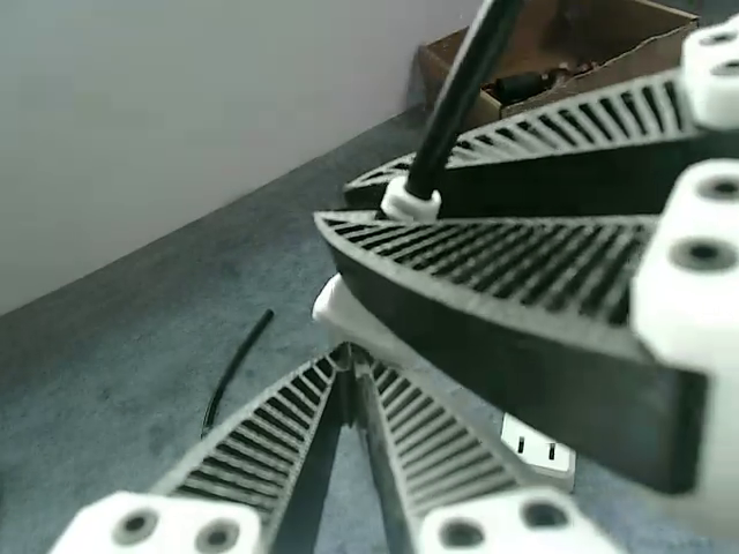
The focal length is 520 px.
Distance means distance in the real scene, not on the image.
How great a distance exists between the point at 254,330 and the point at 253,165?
171mm

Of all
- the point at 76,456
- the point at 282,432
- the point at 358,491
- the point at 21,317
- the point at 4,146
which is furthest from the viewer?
the point at 21,317

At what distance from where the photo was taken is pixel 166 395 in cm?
33.7

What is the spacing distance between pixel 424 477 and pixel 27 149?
0.424m

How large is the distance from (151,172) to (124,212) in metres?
0.043

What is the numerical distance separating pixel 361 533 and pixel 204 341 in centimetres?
18.6

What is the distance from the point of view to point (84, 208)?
1.405 feet

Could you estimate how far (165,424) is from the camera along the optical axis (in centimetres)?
31.9

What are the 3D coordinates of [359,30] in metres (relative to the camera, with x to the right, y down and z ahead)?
(-0.007, -0.202, 0.430)

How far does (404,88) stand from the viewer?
0.471m

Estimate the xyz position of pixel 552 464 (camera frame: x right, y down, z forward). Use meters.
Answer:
(0.074, 0.076, 0.211)

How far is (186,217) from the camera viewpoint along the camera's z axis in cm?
46.3

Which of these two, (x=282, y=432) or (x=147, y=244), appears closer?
(x=282, y=432)

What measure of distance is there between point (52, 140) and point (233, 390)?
0.798ft

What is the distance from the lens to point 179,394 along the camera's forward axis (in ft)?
1.097

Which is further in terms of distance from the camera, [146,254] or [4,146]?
[146,254]

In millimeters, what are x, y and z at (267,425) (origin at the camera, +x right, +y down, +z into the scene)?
(-19, 28, 97)

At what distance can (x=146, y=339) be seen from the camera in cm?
38.6

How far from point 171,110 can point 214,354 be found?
0.656ft

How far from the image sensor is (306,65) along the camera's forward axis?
0.430m

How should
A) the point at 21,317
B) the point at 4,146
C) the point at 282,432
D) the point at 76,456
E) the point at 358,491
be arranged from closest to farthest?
the point at 282,432
the point at 358,491
the point at 76,456
the point at 4,146
the point at 21,317

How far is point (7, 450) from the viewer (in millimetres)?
345

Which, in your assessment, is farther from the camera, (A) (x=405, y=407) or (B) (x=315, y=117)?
(B) (x=315, y=117)
